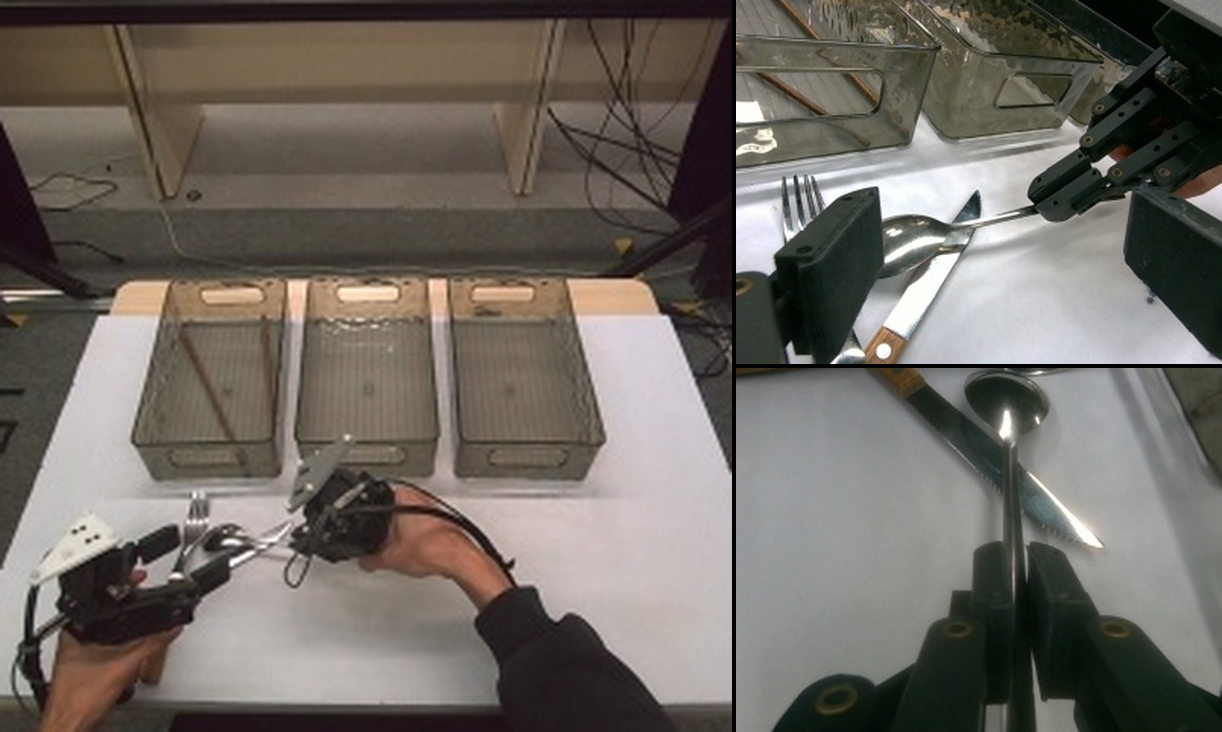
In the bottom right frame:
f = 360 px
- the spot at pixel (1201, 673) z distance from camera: 12.4 centimetres
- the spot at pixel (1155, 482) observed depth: 15.1 centimetres
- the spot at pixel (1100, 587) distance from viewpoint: 13.5 centimetres
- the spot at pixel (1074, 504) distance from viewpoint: 14.7 centimetres
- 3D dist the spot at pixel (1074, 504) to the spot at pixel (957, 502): 4.8 centimetres
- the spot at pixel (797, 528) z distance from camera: 14.3 centimetres
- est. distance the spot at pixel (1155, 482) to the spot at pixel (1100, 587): 5.4 centimetres
